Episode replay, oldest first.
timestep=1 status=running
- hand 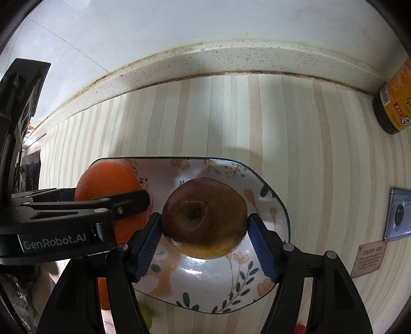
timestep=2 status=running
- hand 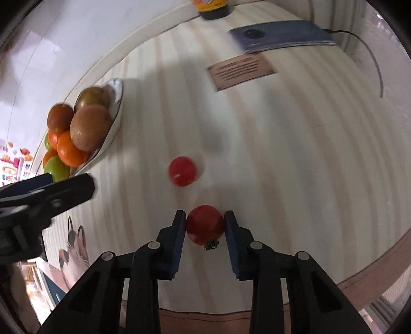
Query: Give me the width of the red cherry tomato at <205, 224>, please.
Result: That'd be about 3.0 cm.
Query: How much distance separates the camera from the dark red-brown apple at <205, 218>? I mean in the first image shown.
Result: Looks like 9.1 cm.
